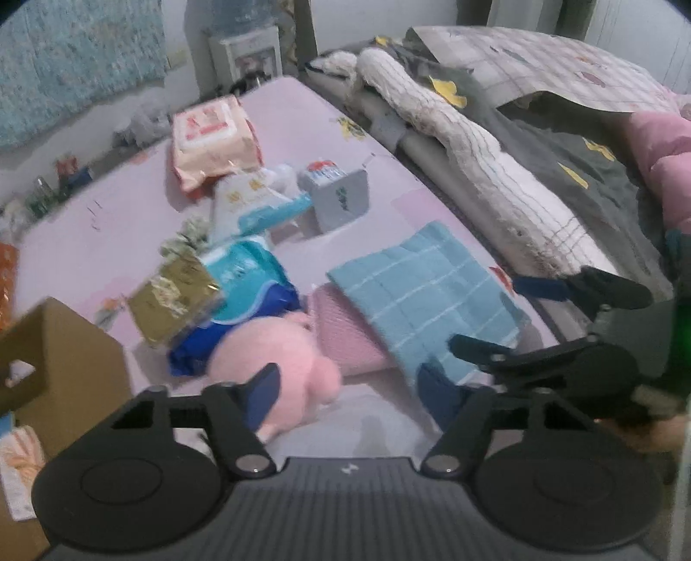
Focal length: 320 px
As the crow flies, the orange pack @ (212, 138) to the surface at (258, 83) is 988 millimetres.
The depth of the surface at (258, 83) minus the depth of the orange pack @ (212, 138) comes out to 716 millimetres.
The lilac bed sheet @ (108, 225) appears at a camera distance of 349 millimetres.
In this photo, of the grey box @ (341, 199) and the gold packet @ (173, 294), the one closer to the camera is the gold packet.
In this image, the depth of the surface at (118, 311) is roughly 287 millimetres.
